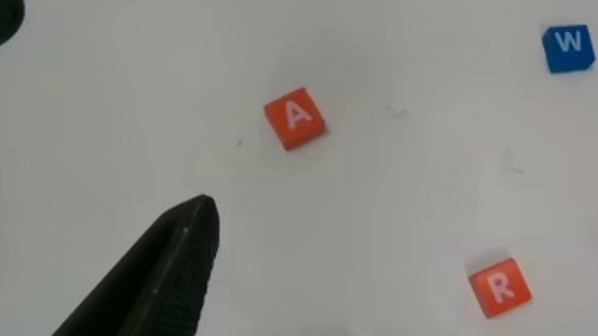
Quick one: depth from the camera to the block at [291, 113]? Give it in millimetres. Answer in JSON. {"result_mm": 373}
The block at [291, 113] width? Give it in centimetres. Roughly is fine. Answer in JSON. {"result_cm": 3}
